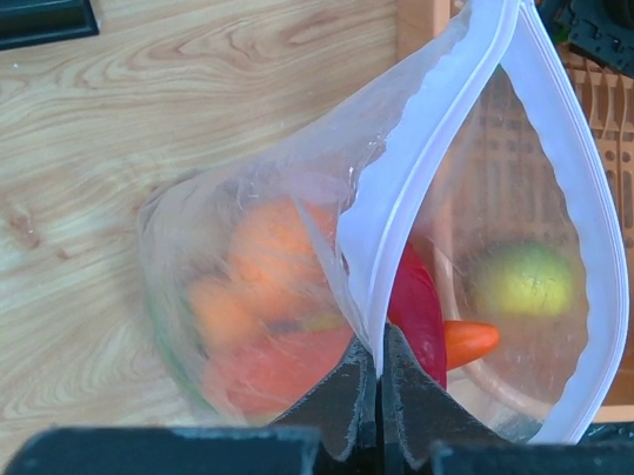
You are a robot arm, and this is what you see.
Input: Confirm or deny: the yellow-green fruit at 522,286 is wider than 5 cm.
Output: No.
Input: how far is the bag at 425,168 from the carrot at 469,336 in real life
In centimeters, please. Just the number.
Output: 10.0
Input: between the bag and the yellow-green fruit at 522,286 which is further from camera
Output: yellow-green fruit
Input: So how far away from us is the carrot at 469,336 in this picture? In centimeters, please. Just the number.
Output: 20.0
